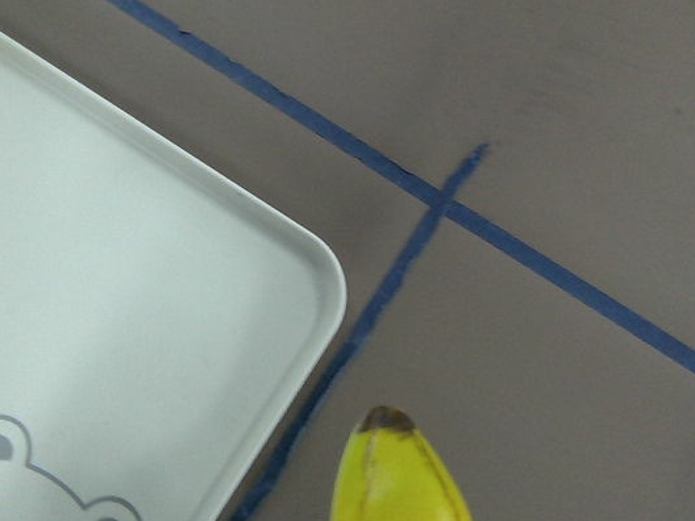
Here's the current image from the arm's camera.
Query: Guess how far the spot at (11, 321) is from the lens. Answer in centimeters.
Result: roughly 30.6cm
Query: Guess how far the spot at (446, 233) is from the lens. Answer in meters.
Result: roughly 0.311m
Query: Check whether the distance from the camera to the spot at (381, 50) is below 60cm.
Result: yes
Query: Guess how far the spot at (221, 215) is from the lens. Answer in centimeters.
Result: roughly 31.3cm
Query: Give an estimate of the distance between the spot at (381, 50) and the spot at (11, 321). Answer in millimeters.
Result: roughly 235mm
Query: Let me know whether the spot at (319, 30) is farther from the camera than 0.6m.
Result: no
